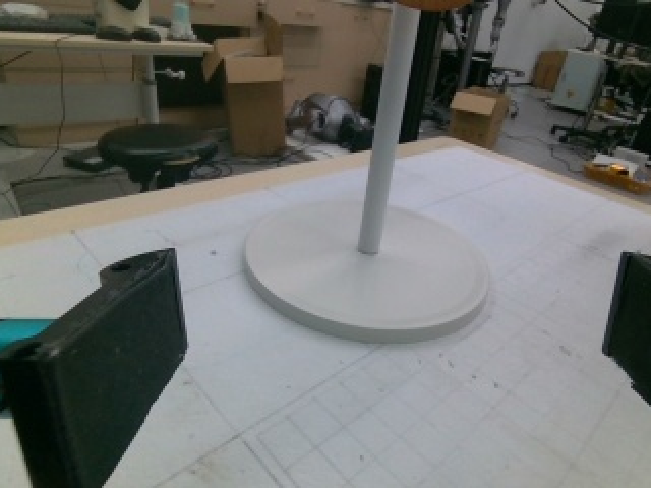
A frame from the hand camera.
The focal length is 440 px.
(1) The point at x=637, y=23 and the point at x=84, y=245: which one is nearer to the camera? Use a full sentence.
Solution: Between the point at x=637, y=23 and the point at x=84, y=245, the one closer to the camera is the point at x=84, y=245.
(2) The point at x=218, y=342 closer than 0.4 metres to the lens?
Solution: yes
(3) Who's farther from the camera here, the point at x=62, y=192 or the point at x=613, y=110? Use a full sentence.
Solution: Looking at the point at x=62, y=192 and the point at x=613, y=110, the one further back is the point at x=613, y=110.
